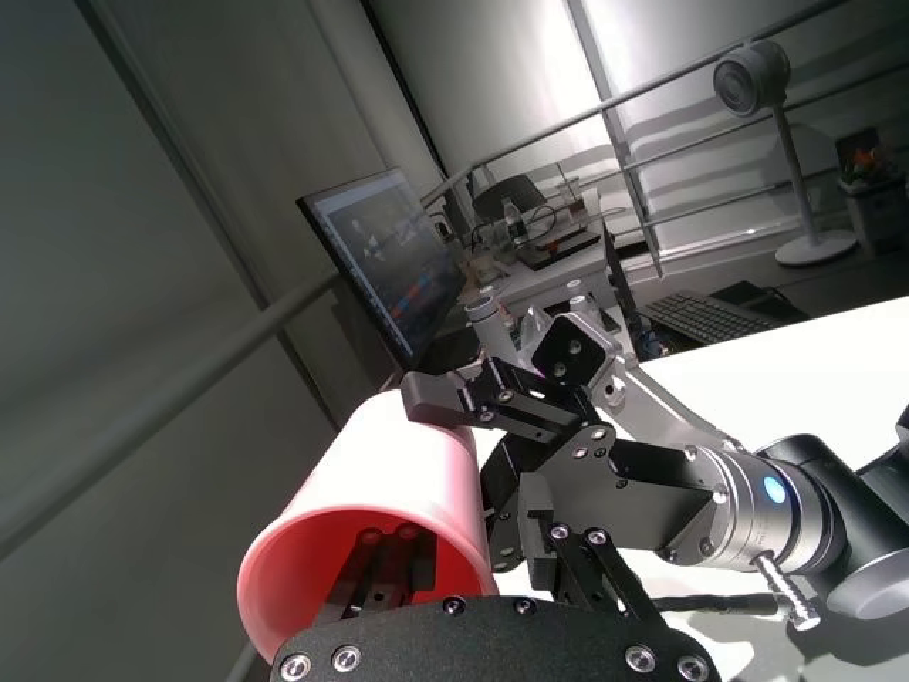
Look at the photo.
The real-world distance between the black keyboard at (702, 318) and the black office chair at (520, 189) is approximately 199.2 cm.
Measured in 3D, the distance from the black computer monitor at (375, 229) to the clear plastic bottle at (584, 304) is 45.9 cm.
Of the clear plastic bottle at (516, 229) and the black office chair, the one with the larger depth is the black office chair.
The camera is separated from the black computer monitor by 117.6 cm.
